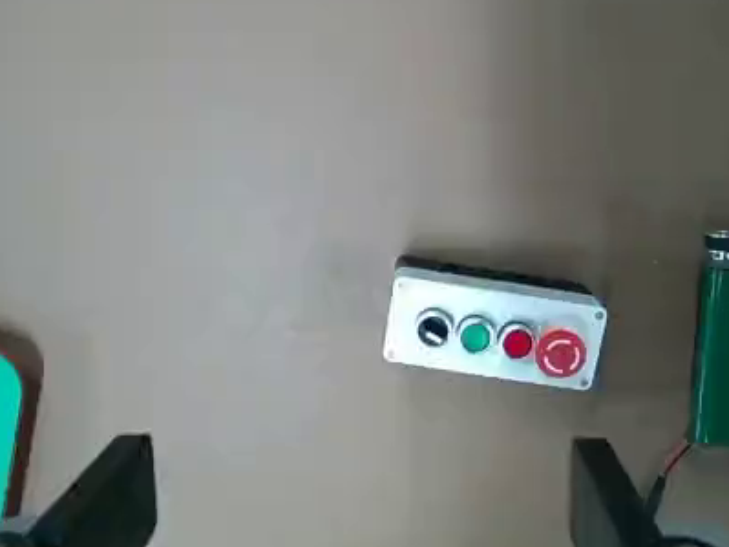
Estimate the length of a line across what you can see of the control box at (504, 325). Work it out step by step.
Actual span ≈ 16.9 cm
Edges: (390, 307), (601, 342)
Span in pixels = √((601 - 390)² + (342 - 307)²) = 214 px
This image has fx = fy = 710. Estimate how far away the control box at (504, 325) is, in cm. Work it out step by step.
Depth = focal length · actual span / span in pixels = 710 · 16.9 / 214 = 56.1 cm
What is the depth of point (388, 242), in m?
0.616
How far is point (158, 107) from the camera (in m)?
0.594
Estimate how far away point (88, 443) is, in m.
0.655
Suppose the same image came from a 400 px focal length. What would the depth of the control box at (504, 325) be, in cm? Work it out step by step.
Depth = focal length · actual span / span in pixels = 400 · 16.9 / 214 = 31.6 cm
